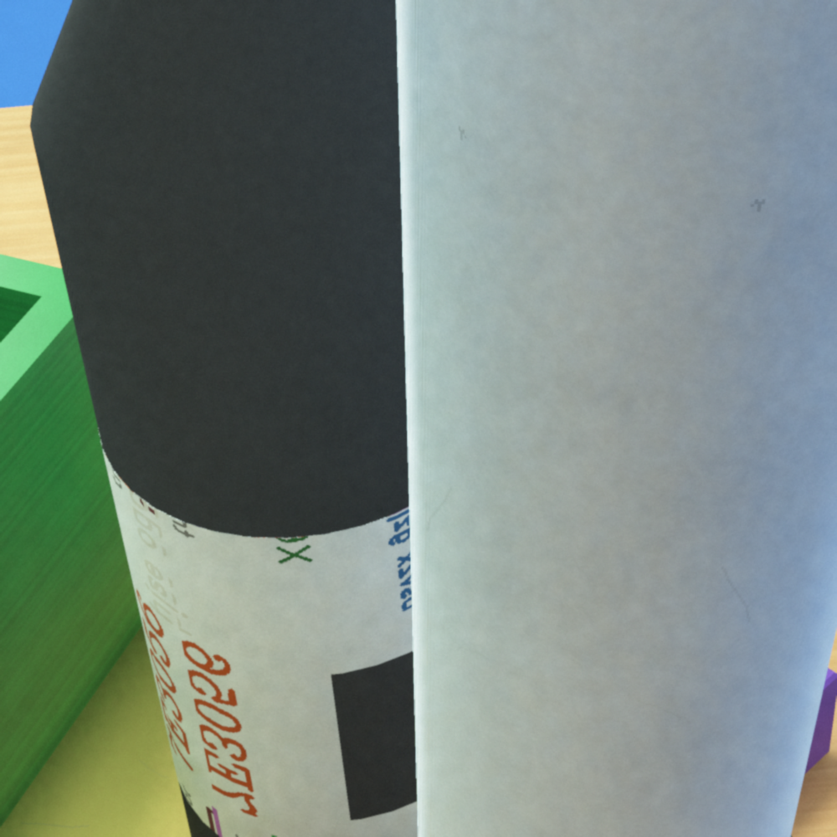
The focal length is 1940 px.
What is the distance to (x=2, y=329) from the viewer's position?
0.531 meters

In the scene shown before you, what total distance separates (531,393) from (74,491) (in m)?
0.346

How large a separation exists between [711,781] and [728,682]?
0.068ft

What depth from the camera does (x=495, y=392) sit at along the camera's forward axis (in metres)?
0.204

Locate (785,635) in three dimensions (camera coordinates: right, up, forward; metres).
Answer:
(0.044, -0.026, 0.231)

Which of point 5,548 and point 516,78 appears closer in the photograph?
point 516,78

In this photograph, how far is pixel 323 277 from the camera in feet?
1.153

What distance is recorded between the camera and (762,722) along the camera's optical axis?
0.242m

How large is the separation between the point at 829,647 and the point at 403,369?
0.472 feet

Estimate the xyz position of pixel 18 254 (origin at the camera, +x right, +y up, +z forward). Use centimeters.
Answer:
(-15.1, 6.2, 73.5)

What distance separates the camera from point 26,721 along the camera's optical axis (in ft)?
1.754

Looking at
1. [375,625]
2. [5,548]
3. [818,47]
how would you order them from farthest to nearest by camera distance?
[5,548] → [375,625] → [818,47]

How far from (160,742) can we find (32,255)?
247mm

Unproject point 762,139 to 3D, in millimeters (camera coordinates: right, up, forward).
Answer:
(31, 25, 173)

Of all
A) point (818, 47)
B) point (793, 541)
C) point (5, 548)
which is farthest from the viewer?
point (5, 548)

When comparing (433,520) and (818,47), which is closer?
(818,47)

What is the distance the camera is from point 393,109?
0.346m

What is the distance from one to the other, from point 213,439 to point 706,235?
0.209 meters

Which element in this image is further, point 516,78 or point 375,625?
point 375,625

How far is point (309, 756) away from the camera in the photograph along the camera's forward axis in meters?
0.441

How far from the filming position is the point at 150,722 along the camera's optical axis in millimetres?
560

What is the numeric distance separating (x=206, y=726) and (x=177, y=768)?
4.2 cm

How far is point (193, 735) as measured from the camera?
0.456 meters
